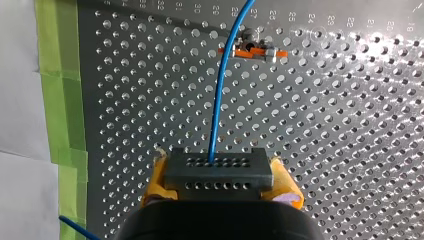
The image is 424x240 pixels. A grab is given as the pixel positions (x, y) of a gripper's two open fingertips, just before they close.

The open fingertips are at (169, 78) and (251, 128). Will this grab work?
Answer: No

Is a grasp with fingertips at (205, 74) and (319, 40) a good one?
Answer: Yes

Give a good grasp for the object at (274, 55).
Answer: [[255, 72], [260, 25]]

